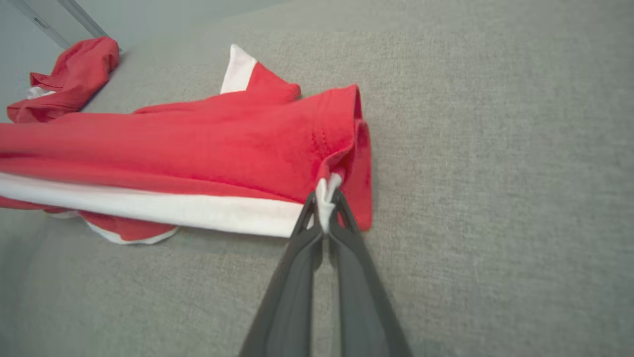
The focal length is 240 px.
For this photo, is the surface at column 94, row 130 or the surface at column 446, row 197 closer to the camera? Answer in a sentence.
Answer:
In this photo, of the surface at column 94, row 130 and the surface at column 446, row 197, the one closer to the camera is the surface at column 446, row 197.
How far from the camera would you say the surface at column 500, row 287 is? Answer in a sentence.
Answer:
The camera is separated from the surface at column 500, row 287 by 9.7 cm.
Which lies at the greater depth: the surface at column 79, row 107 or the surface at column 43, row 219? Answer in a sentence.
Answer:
Of the surface at column 79, row 107 and the surface at column 43, row 219, the one sitting further away is the surface at column 79, row 107.
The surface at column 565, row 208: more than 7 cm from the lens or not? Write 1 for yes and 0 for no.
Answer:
1
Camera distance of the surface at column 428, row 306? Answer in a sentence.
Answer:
In this image, the depth of the surface at column 428, row 306 is roughly 10.2 cm.
